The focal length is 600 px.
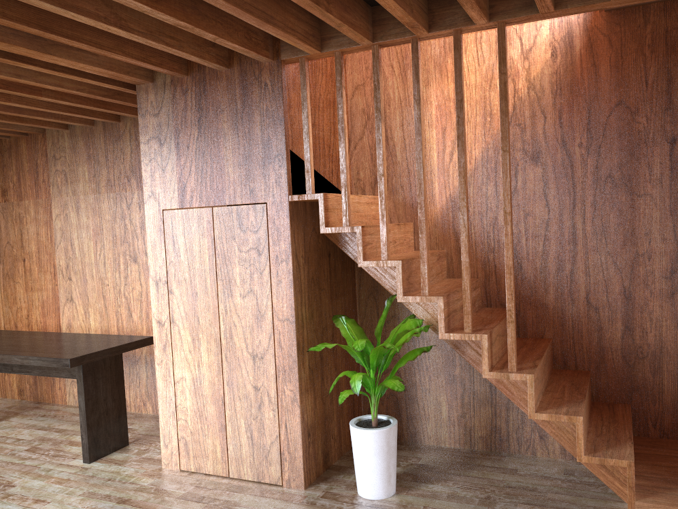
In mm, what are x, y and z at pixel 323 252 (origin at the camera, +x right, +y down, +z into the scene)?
(-91, -10, 3536)

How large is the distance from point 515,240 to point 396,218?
2.47 feet

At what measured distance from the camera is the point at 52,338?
4.31 meters

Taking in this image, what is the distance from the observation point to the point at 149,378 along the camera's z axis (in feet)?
15.7

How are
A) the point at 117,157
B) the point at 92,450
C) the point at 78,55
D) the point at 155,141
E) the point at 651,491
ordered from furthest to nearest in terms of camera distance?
the point at 117,157 > the point at 92,450 > the point at 155,141 > the point at 78,55 > the point at 651,491

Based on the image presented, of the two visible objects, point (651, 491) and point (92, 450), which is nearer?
point (651, 491)

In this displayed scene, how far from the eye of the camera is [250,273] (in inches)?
131

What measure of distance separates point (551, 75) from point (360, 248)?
149 centimetres

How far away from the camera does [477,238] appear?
3601 mm

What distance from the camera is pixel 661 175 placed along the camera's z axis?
317cm

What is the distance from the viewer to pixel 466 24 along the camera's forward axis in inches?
108

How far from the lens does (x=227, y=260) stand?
3.38 m

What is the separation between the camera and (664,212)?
317 cm

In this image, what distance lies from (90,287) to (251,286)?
2.26m

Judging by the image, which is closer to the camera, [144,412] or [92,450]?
[92,450]

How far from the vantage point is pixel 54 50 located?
9.55ft

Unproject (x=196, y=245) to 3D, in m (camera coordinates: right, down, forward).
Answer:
(-0.81, -0.05, 3.46)

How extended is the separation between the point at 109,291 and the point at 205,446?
192 cm

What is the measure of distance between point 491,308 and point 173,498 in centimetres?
207

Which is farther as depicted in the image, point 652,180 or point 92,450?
point 92,450

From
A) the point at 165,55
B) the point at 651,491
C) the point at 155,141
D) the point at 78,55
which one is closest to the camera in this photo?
the point at 651,491

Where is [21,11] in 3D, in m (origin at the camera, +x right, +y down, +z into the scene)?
(-1.28, -0.98, 2.47)

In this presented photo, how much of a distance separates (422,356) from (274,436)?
1.07 m
